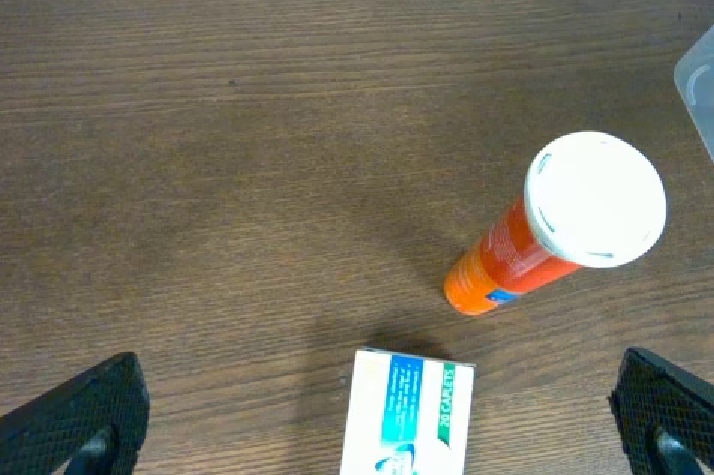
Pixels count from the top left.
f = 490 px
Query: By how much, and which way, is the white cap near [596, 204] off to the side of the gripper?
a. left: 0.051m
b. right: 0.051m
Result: b. right: 0.051m
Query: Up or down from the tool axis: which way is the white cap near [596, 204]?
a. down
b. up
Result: b. up
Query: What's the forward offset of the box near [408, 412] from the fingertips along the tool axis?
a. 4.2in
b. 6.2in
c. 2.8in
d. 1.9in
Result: c. 2.8in
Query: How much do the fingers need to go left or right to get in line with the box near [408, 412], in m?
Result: Right: 0.010m
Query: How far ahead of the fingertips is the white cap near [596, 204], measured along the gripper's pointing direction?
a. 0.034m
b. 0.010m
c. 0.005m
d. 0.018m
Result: a. 0.034m
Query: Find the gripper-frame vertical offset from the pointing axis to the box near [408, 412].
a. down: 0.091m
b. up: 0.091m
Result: a. down: 0.091m
